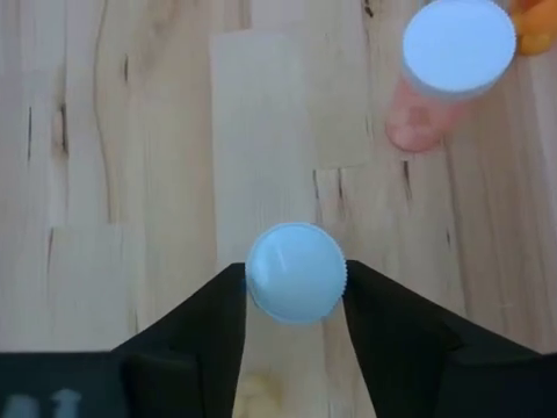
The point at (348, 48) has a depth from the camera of 16.5 centimetres.
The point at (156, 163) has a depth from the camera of 17.4 centimetres.
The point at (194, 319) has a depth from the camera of 6.9 centimetres.
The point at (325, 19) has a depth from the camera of 16.9 centimetres.
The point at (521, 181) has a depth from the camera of 14.6 centimetres.
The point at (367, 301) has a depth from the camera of 8.6 centimetres.
